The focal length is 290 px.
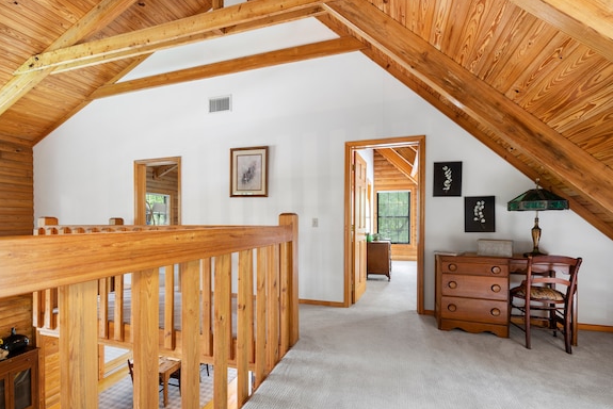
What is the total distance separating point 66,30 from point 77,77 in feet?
3.00

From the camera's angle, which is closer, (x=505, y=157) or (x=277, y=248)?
(x=277, y=248)

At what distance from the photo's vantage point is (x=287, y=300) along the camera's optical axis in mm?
2103

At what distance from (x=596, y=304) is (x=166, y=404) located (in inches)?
202

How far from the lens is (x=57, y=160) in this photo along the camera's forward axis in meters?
5.14

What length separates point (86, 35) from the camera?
3792mm

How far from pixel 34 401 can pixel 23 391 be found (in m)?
0.19

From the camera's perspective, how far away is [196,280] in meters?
1.14

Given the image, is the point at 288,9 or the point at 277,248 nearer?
the point at 277,248

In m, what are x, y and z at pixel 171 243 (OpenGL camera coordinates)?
(-0.46, -0.13, -0.97)

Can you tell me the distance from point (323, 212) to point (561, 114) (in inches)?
91.3

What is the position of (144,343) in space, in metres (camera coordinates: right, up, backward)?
(-0.51, -0.44, -0.91)

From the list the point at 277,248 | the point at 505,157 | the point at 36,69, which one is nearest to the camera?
the point at 277,248

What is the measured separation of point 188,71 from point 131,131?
1355 mm

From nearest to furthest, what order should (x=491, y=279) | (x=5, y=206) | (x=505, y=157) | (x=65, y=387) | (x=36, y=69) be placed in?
(x=65, y=387)
(x=491, y=279)
(x=505, y=157)
(x=36, y=69)
(x=5, y=206)

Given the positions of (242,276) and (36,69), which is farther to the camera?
(36,69)

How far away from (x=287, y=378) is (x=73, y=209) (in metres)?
5.20

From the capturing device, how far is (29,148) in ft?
17.3

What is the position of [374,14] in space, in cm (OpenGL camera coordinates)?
(49, 136, -213)

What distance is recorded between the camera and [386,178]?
797 centimetres

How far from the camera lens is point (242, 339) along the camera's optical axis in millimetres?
1550

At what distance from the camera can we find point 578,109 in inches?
61.2

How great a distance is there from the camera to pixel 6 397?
3303mm
